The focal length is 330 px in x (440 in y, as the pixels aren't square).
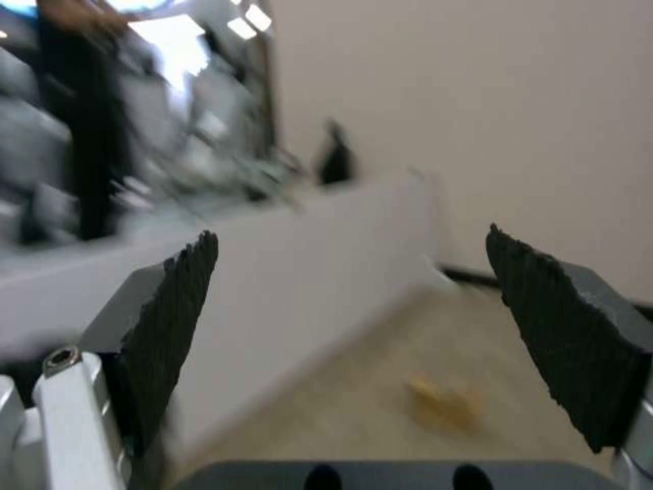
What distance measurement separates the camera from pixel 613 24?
1043mm

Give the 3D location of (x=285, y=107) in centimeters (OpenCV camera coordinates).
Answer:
(-28.0, -69.6, 221.6)

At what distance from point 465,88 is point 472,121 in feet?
0.355

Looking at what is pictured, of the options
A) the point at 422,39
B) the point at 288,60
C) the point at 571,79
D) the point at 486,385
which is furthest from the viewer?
the point at 288,60

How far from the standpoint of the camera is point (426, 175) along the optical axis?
4.920 ft

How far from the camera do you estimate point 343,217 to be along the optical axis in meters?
1.129

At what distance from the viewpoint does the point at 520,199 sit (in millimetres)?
1312

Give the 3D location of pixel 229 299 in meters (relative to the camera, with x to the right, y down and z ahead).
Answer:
(-0.249, 0.102, 0.846)

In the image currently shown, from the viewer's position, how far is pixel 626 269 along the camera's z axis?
1121 millimetres

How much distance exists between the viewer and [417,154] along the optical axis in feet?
5.220

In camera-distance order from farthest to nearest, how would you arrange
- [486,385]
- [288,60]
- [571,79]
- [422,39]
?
[288,60] > [422,39] > [571,79] > [486,385]

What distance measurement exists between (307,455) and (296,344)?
0.270m

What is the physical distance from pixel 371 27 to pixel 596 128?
100.9cm

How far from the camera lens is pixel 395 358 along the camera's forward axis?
1077 millimetres

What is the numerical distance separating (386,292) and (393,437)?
22.48 inches

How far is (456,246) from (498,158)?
345 millimetres

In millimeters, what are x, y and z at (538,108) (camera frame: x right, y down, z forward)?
(782, -382, 1219)

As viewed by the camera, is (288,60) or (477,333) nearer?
(477,333)

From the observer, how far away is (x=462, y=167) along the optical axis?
1.450 meters

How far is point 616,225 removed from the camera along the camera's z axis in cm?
111.9

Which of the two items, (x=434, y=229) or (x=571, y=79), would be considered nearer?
(x=571, y=79)

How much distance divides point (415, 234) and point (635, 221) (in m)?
0.728

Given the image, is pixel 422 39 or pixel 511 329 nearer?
pixel 511 329
